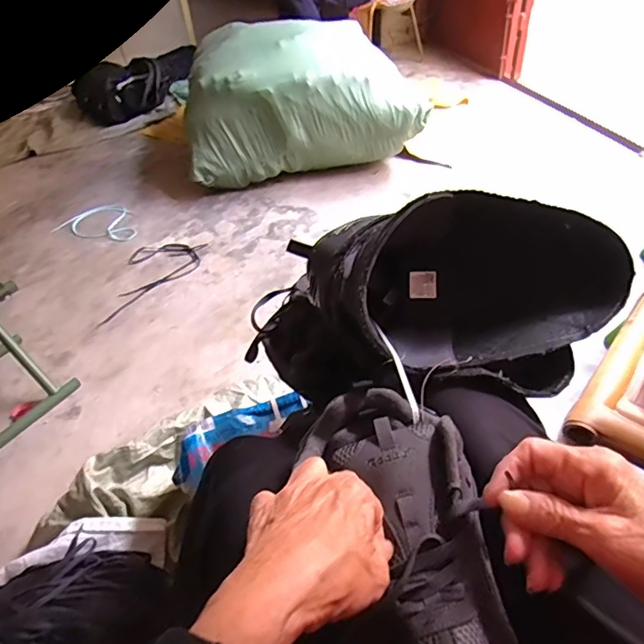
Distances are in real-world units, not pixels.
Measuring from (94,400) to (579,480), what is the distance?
1.038 meters

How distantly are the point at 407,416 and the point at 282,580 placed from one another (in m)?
0.214

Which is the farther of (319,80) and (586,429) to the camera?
(319,80)

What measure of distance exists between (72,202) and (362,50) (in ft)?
3.599

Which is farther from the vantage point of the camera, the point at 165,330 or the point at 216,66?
the point at 216,66

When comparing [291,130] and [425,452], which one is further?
[291,130]

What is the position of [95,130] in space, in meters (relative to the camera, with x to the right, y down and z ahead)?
(-0.974, -0.821, 2.183)

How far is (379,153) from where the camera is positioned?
1.656 m

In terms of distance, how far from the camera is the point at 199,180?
1.639 m

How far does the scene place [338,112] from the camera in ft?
5.023

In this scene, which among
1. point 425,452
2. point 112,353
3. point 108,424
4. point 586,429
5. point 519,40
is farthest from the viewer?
point 519,40

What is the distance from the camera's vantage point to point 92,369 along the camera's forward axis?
117.8cm

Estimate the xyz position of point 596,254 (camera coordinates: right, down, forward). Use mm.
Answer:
(245, -60, 456)

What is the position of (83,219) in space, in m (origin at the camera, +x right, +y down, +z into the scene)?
(-0.788, -0.340, 1.681)

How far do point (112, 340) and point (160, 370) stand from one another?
0.178 m

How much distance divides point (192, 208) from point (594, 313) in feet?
4.643

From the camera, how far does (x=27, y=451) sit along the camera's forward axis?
1034 mm

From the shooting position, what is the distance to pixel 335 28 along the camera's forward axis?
5.542 ft

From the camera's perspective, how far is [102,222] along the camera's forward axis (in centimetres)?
166.7

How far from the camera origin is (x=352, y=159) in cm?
164.7

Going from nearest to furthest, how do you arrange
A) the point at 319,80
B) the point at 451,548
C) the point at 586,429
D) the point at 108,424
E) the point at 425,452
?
the point at 451,548
the point at 425,452
the point at 586,429
the point at 108,424
the point at 319,80

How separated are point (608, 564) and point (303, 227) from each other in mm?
1329

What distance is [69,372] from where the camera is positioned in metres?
1.171
